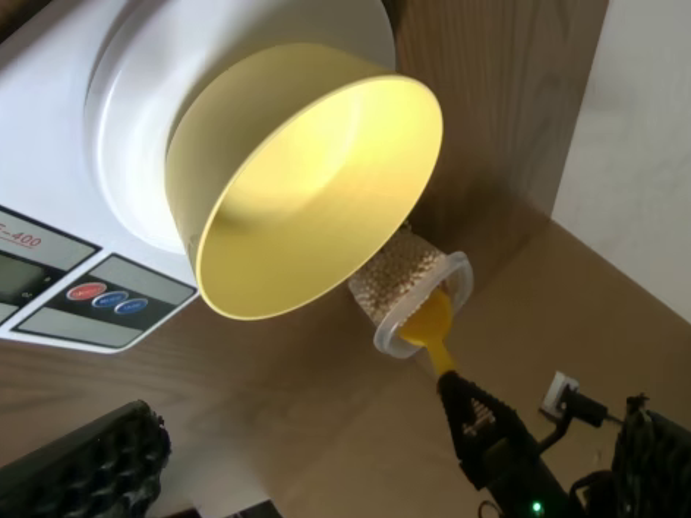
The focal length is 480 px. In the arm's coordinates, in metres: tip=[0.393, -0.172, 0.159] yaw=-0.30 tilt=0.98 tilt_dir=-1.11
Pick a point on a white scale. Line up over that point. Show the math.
White scale: at (59, 268)
Going straight down, the gripper lands at: (44, 70)
Offset right in the image ≈ -0.045 m (measured parallel to the ground, though from here the point appears right of the landing spot)
Offset up in the image ≈ -0.078 m
Image right, in the arm's axes = (cos(yaw), sin(yaw)) = (cos(-0.30), sin(-0.30)) = (0.955, -0.296)
Image up, in the arm's axes = (-sin(yaw), cos(yaw)) = (0.296, 0.955)
Move = offset right * image right + offset up * image up = -0.045 * (0.955, -0.296) + (-0.078) * (0.296, 0.955) = (-0.066, -0.061) m
Goal = tip + move = (0.393, -0.172) + (-0.066, -0.061) = (0.327, -0.233) m
Length of the move = sqrt((-0.066)^2 + (-0.061)^2) = 0.090 m
Lined up already (within 0.02 m)? 0.090 >= 0.02, so no
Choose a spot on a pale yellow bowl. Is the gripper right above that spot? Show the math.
Pale yellow bowl: at (306, 141)
Going straight down, the gripper lands at: (44, 70)
Offset right in the image ≈ 0.068 m
Offset up in the image ≈ -0.069 m
Image right, in the arm's axes = (cos(yaw), sin(yaw)) = (cos(-0.30), sin(-0.30)) = (0.955, -0.296)
Image up, in the arm's axes = (-sin(yaw), cos(yaw)) = (0.296, 0.955)
Move = offset right * image right + offset up * image up = 0.068 * (0.955, -0.296) + (-0.069) * (0.296, 0.955) = (0.045, -0.086) m
Goal = tip + move = (0.393, -0.172) + (0.045, -0.086) = (0.438, -0.258) m
Length of the move = sqrt(0.045^2 + (-0.086)^2) = 0.097 m
Lined up (within 0.02 m)? 0.097 >= 0.02, so no
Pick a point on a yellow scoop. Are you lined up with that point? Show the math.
Yellow scoop: at (423, 331)
Going straight down, the gripper lands at: (44, 70)
Offset right in the image ≈ 0.124 m
Offset up in the image ≈ -0.365 m
Image right, in the arm's axes = (cos(yaw), sin(yaw)) = (cos(-0.30), sin(-0.30)) = (0.955, -0.296)
Image up, in the arm's axes = (-sin(yaw), cos(yaw)) = (0.296, 0.955)
Move = offset right * image right + offset up * image up = 0.124 * (0.955, -0.296) + (-0.365) * (0.296, 0.955) = (0.010, -0.385) m
Goal = tip + move = (0.393, -0.172) + (0.010, -0.385) = (0.403, -0.557) m
Length of the move = sqrt(0.010^2 + (-0.385)^2) = 0.385 m
Lined up (within 0.02 m)? 0.385 >= 0.02, so no
